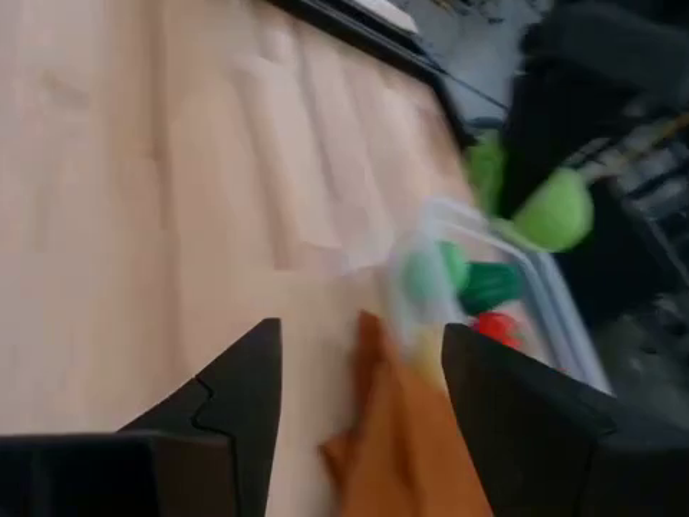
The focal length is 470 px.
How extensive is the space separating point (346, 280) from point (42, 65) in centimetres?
24.5

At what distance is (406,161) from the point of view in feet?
1.68

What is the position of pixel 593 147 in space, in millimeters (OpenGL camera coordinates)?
(122, 55, -236)

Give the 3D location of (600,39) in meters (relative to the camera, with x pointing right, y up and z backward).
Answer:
(0.095, 0.081, -0.179)

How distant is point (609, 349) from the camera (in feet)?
8.87

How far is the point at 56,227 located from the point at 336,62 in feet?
1.26

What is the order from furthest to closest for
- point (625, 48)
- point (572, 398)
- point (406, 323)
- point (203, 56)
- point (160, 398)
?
1. point (203, 56)
2. point (406, 323)
3. point (160, 398)
4. point (625, 48)
5. point (572, 398)

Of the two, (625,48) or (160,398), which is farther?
(160,398)

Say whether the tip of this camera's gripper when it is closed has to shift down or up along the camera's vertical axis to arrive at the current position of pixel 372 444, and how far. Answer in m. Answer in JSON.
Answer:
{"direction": "down", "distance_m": 0.081}

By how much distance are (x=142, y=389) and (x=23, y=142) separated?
0.15 meters

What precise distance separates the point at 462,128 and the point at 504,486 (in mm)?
581

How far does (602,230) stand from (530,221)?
2322 mm

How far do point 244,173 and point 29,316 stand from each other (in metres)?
0.18

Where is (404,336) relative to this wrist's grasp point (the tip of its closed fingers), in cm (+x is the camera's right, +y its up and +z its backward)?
(4.0, -3.8, -23.9)

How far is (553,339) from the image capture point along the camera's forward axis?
16.13 inches

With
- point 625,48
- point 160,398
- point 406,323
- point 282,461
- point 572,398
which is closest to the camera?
point 572,398

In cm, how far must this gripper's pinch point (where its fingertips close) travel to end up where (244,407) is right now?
4.7

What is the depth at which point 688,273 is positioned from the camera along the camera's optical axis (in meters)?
2.53

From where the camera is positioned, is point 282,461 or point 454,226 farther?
point 454,226

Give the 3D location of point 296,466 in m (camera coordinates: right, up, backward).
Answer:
(-0.027, -0.113, -0.252)

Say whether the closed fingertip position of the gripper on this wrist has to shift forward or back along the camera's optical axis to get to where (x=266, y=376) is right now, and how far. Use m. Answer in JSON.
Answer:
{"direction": "back", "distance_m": 0.031}

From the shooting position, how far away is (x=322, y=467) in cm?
26.1

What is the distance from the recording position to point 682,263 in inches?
102.05

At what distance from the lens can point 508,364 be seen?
8.4 cm

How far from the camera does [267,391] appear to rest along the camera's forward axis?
8.0 centimetres

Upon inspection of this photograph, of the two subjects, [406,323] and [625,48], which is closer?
[625,48]

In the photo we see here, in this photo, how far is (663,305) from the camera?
2.70 metres
